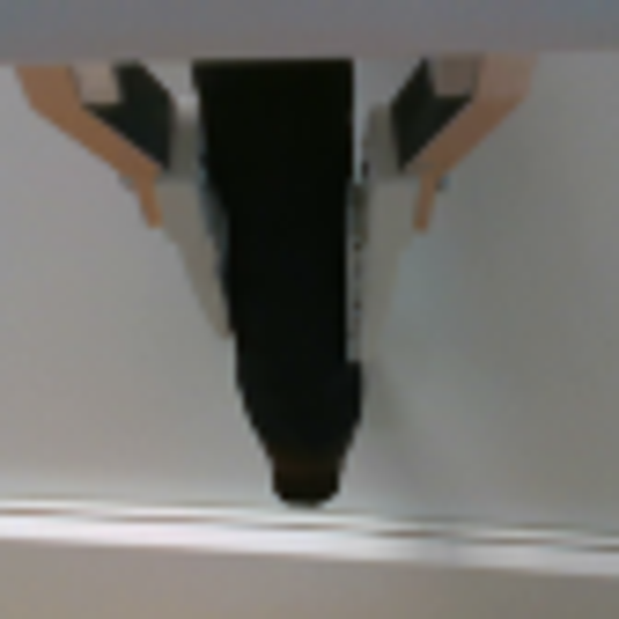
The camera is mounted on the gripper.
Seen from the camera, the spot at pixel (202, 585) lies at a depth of 36.1 cm.
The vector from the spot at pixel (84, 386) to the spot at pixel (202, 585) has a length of 11.1 cm.
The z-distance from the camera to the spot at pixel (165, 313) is 30.6 cm.
